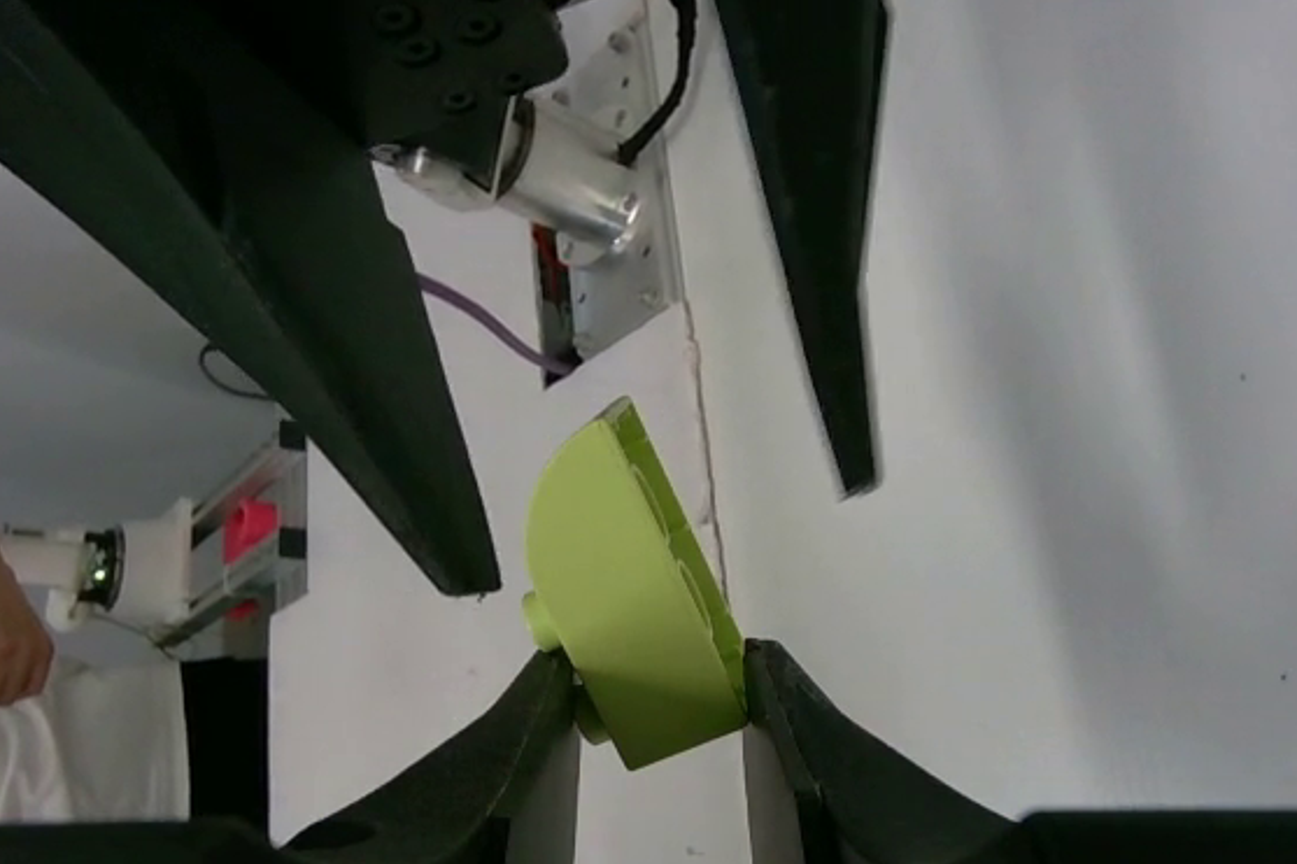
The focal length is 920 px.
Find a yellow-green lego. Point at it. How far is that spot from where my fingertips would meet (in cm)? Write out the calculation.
Where the fingertips would meet: pixel (663, 659), depth ≈ 14.9 cm
Yellow-green lego: pixel (629, 588), depth ≈ 12.6 cm
Ahead = object depth - fingertip depth = 12.6 - 14.9 = -2.3 cm
Right of the fingertips ≈ -0.4 cm
Down from the fingertips ≈ -1.3 cm
Straight-line distance = √(ahead² + right² + down²) = √((-2.3)² + (-0.4)² + (-1.3)²) = 2.7 cm
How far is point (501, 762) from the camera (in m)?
0.09
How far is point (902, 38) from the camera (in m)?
0.42
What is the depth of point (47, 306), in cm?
127.5
